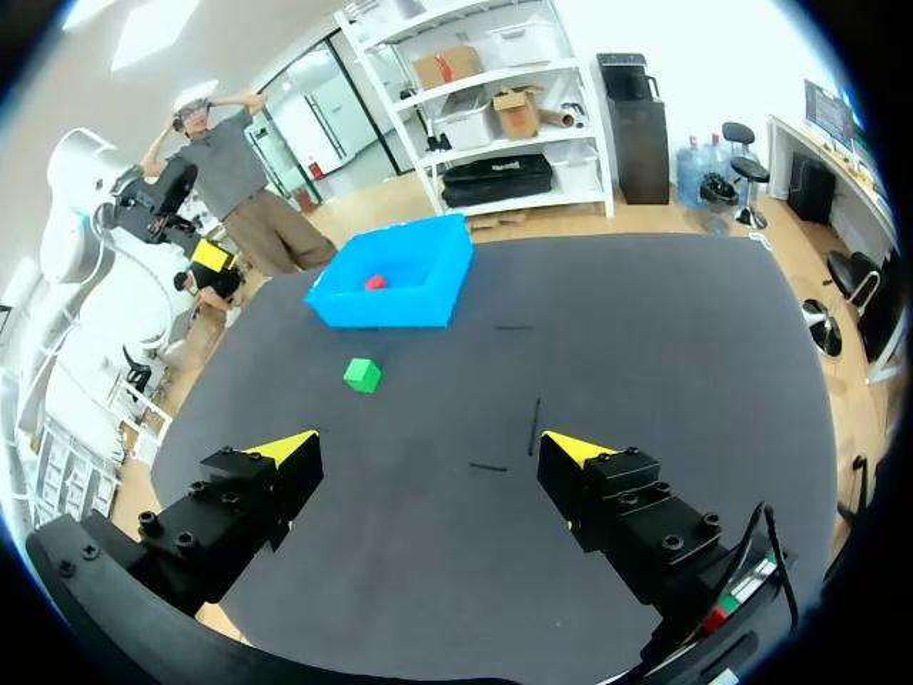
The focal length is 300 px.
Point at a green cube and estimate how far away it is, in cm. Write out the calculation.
Position in the image: (360, 374)
Endpoints: (346, 366), (380, 383)
Size in the image = √((380 - 346)² + (383 - 366)²) = 38 px
True size ≈ 4.6 cm
Distance from the camera = focal length · true size / size in the image = 300 · 4.6 / 38 = 36.3 cm
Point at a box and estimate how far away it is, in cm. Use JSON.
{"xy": [417, 306], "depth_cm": 36.7}
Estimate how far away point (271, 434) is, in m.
0.376
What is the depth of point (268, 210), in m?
1.234
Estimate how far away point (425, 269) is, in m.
0.489
